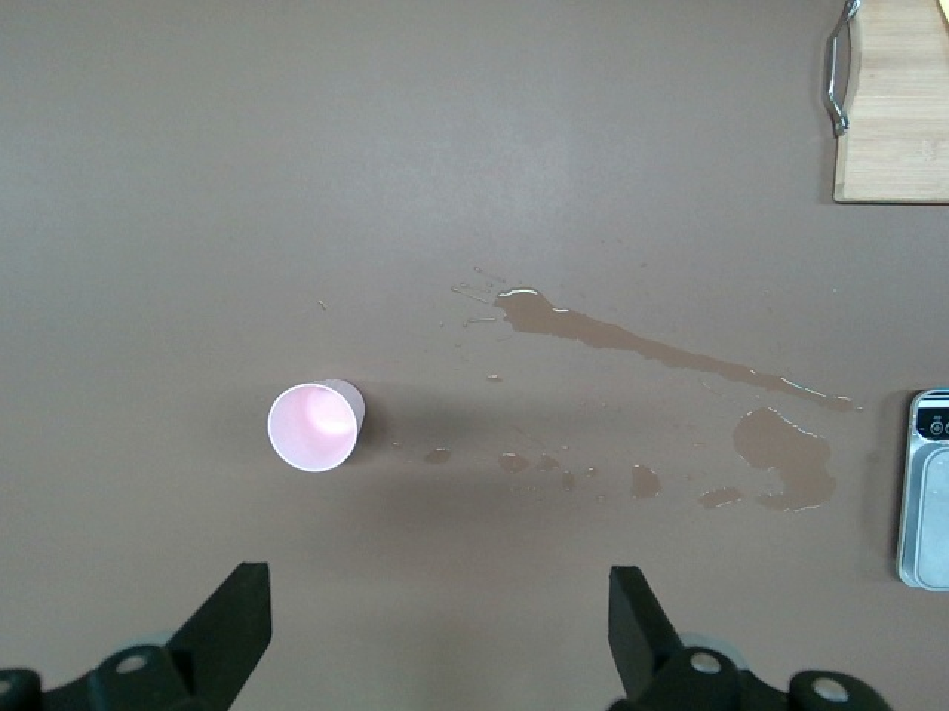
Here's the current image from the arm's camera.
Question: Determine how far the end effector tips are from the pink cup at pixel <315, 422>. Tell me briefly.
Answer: Around 417 millimeters to the pink cup at pixel <315, 422>.

